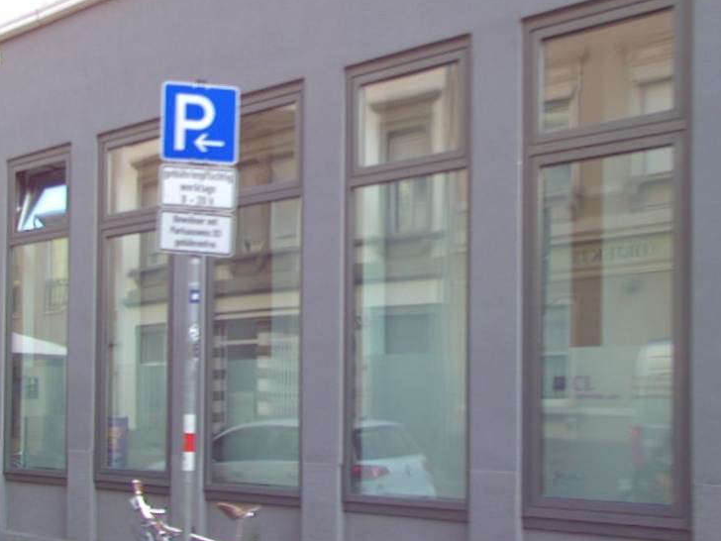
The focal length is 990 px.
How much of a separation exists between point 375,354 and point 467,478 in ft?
3.97

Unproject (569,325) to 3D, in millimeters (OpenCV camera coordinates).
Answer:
(1414, 375, 6861)

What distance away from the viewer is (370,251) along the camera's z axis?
25.1 ft

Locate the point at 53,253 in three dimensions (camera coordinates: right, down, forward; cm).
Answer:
(-331, -18, 1053)

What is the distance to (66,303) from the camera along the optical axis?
29.9 feet

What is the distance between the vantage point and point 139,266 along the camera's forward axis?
946cm

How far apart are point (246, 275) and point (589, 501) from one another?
2.54 metres

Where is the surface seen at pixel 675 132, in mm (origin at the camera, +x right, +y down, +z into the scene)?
(1813, -756, 5999)

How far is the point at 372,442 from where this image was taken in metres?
7.28

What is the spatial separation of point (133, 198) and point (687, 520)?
19.4 feet

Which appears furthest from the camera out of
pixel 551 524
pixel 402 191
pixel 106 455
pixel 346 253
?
pixel 106 455

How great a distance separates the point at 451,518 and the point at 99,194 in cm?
453

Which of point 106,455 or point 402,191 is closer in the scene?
point 402,191

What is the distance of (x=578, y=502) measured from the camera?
238 inches

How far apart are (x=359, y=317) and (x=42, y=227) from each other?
13.5ft

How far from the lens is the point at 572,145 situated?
635 centimetres

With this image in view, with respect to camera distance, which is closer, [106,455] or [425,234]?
[425,234]

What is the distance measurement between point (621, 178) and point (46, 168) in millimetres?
6144

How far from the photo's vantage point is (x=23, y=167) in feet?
32.1

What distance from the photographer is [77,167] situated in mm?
9269

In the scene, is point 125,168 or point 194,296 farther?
point 125,168

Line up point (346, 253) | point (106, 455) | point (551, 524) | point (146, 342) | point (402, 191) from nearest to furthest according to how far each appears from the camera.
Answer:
1. point (551, 524)
2. point (346, 253)
3. point (402, 191)
4. point (106, 455)
5. point (146, 342)

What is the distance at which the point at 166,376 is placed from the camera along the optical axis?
826cm
